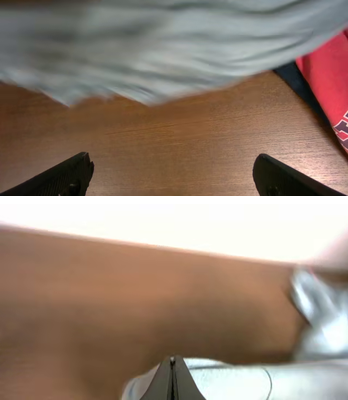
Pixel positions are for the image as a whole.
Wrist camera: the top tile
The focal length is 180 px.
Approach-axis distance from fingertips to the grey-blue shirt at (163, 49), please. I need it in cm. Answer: 23.5
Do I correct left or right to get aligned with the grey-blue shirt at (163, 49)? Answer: left
